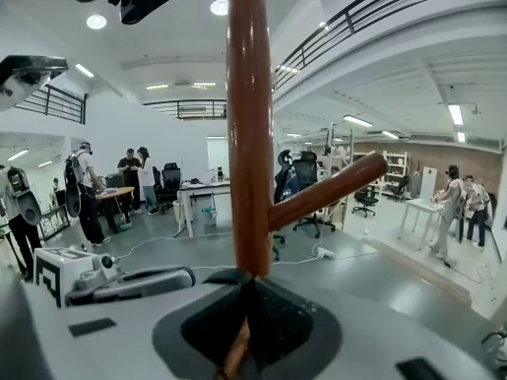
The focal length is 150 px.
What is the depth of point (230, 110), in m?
0.10
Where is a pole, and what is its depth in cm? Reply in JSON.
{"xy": [249, 120], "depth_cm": 10.1}
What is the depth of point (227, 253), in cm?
177.4
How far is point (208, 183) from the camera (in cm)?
227.0
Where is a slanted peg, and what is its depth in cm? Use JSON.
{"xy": [323, 196], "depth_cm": 8.7}
